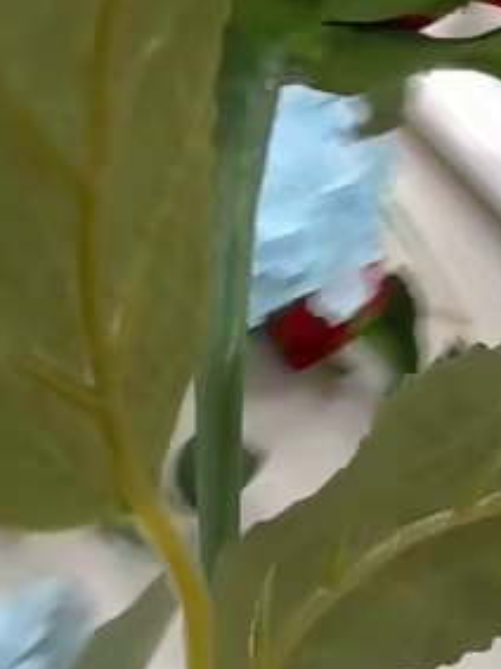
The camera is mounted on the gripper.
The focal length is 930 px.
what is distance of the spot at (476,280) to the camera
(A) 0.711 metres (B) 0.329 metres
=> A
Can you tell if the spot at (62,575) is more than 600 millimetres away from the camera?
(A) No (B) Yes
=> A
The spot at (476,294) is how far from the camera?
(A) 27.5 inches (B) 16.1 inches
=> A
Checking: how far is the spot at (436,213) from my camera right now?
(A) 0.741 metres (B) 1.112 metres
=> A
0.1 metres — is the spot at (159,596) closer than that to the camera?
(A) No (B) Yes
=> A
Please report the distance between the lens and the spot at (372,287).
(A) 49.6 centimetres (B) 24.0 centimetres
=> A
